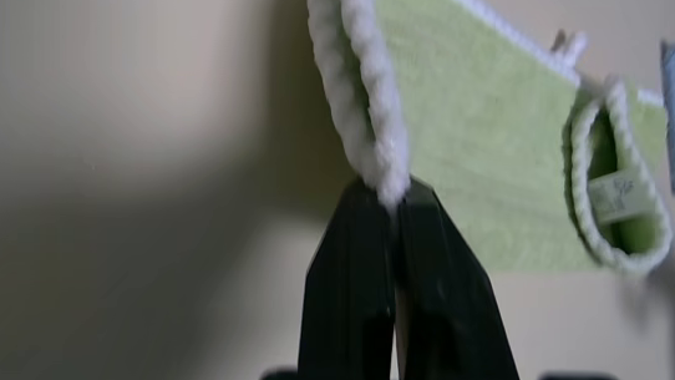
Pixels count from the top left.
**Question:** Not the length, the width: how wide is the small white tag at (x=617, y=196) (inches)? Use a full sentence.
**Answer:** The physical width of the small white tag at (x=617, y=196) comes out to 1.3 in.

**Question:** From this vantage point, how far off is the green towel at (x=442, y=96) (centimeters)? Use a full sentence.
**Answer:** The distance between the lens and the green towel at (x=442, y=96) is 19.2 cm.

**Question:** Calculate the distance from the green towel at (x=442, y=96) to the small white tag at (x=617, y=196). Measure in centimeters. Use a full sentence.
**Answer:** The distance of the green towel at (x=442, y=96) from the small white tag at (x=617, y=196) is about 17.4 cm.

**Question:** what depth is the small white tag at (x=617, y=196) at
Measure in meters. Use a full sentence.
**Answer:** The range from the camera to the small white tag at (x=617, y=196) is 0.296 m.

